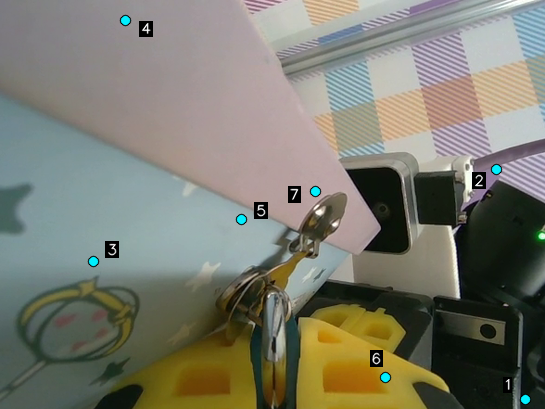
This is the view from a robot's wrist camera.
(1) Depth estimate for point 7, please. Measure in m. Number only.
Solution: 0.076
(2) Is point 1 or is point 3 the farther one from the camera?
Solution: point 1
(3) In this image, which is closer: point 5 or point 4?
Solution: point 4
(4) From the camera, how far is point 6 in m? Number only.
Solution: 0.064
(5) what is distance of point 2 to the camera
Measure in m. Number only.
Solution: 0.632
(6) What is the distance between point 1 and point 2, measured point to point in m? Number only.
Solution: 0.534
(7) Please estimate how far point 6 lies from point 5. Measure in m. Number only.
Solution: 0.038
